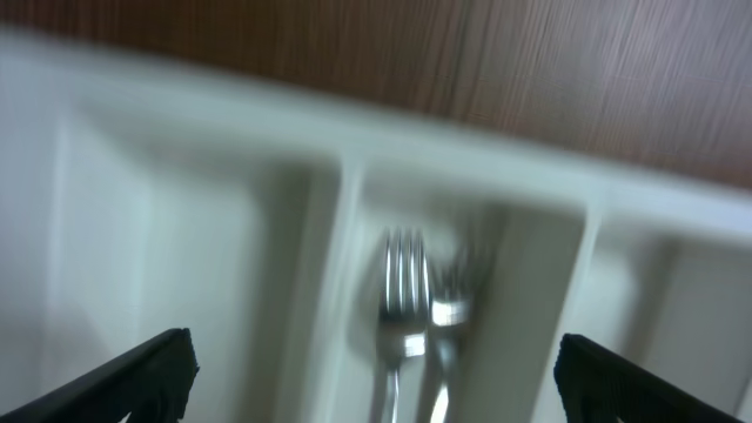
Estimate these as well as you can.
1. Could you estimate how far the metal fork at 405,293 is from the fingertips of the gripper (centimeters)? Roughly is fine.
about 11 cm
